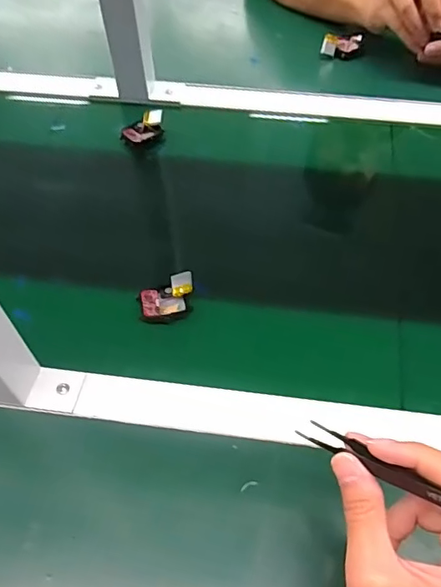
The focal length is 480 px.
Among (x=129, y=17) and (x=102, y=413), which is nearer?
(x=102, y=413)

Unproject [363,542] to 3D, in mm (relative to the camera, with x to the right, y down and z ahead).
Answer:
(71, 124, 218)

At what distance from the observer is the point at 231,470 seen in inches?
13.71

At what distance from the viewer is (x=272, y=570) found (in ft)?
0.994

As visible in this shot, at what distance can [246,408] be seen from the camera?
0.380m

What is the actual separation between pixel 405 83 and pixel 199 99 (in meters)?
0.292

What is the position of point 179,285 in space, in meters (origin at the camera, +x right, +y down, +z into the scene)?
(-0.037, -0.002, 0.457)

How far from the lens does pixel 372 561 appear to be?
0.687 ft

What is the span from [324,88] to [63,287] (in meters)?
0.467

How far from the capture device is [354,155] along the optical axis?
1074 millimetres

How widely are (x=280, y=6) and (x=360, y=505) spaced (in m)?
0.794

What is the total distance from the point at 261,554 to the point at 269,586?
0.022 meters

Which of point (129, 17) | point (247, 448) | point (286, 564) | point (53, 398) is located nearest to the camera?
point (286, 564)

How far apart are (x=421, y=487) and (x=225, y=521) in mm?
164

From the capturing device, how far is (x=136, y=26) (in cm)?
61.6

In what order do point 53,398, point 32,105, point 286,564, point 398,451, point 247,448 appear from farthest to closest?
point 32,105, point 53,398, point 247,448, point 286,564, point 398,451

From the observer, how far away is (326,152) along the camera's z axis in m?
1.121

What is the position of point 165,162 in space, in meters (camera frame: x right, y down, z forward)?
(-0.077, -0.177, 0.755)

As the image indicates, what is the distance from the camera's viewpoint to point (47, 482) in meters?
0.384

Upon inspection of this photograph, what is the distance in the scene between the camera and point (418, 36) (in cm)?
65.4

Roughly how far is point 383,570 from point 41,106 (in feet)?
2.221

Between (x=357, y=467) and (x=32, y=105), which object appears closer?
(x=357, y=467)

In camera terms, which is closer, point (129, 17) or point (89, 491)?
point (89, 491)
